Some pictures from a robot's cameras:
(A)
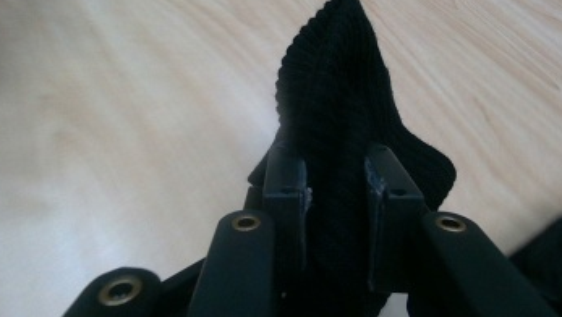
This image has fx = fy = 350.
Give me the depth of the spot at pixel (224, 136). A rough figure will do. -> about 199 millimeters
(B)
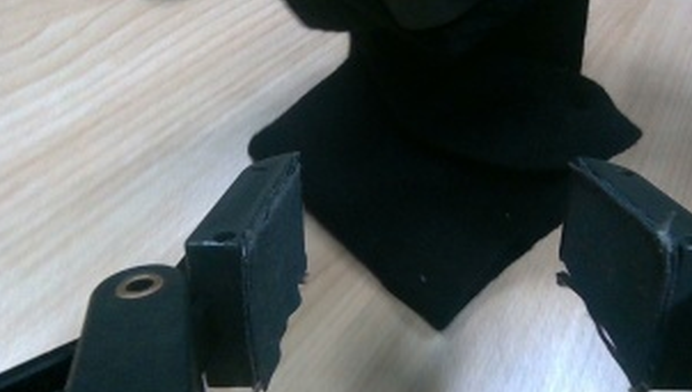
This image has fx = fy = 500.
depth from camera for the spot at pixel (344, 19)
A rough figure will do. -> about 106 millimeters
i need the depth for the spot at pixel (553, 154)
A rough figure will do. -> about 164 millimeters
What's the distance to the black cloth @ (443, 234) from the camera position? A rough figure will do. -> about 149 millimeters
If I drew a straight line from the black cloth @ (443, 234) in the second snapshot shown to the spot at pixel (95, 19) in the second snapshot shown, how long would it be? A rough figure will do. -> about 156 millimeters
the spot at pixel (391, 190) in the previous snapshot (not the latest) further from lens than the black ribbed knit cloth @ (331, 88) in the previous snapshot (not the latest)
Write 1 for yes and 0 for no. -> 0
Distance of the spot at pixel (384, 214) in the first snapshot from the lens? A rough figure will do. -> about 75 millimeters
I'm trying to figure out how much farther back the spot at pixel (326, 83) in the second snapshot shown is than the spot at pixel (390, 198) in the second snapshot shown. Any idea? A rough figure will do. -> about 27 millimeters
